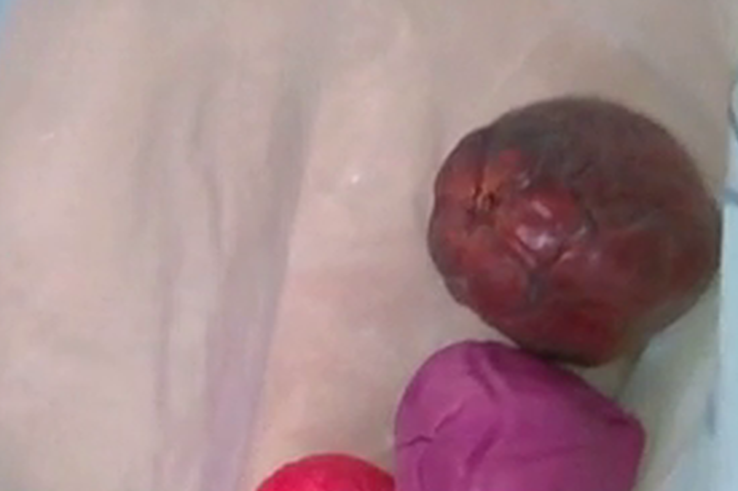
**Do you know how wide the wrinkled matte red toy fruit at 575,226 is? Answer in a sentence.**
That'd be about 0.075 metres.

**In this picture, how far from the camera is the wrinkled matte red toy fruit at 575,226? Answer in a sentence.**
I'd estimate 0.275 metres.

